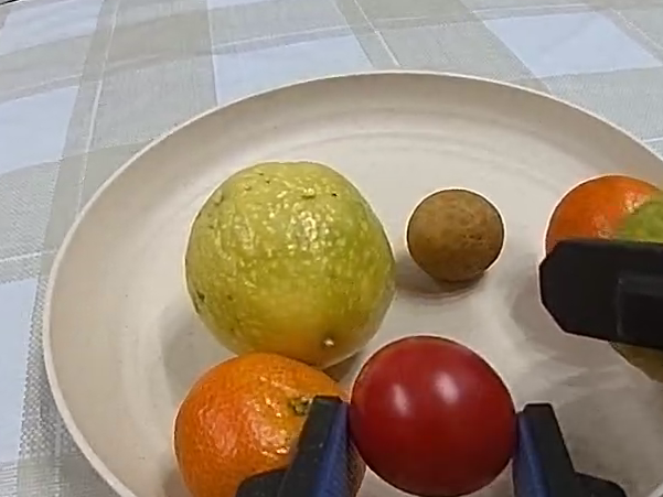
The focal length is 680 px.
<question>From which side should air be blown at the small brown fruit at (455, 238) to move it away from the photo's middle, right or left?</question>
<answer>Left</answer>
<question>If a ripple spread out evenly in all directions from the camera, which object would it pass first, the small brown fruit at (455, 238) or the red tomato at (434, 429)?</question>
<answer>The red tomato</answer>
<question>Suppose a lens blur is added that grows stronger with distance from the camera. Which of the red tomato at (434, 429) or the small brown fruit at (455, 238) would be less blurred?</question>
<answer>The red tomato</answer>
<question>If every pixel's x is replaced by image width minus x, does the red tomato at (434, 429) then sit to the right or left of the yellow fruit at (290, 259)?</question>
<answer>Left</answer>
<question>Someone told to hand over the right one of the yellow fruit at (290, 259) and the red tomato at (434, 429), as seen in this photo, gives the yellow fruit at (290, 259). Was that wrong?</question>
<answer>Yes</answer>
